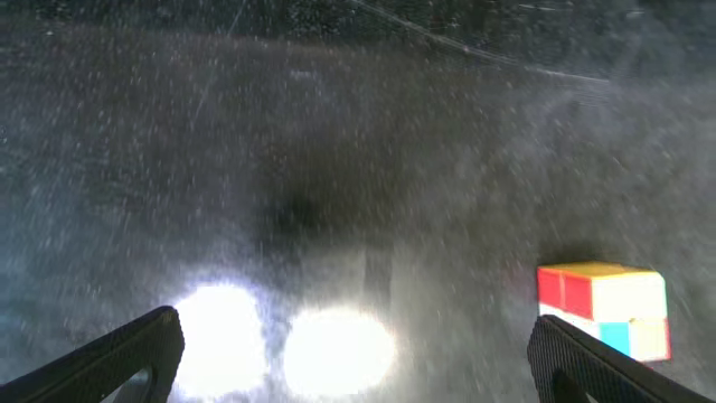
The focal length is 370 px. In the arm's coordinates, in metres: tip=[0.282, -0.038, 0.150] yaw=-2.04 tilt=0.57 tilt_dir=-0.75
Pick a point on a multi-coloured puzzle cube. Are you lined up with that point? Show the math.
Multi-coloured puzzle cube: pixel (605, 296)
Spot straight below the gripper: (321, 261)
Error right in the image: about 0.166 m
Error up in the image: about -0.014 m
Image right, in the arm's axes = (cos(yaw), sin(yaw)) = (cos(-2.04), sin(-2.04)) = (-0.452, -0.892)
Image up, in the arm's axes = (-sin(yaw), cos(yaw)) = (0.892, -0.452)
Move = error right * image right + error up * image up = 0.166 * (-0.452, -0.892) + (-0.014) * (0.892, -0.452) = (-0.088, -0.142) m
Target = tip + move = (0.282, -0.038) + (-0.088, -0.142) = (0.194, -0.180) m
Length of the move = sqrt((-0.088)^2 + (-0.142)^2) = 0.167 m
Lined up (within 0.02 m)? 0.167 >= 0.02, so no
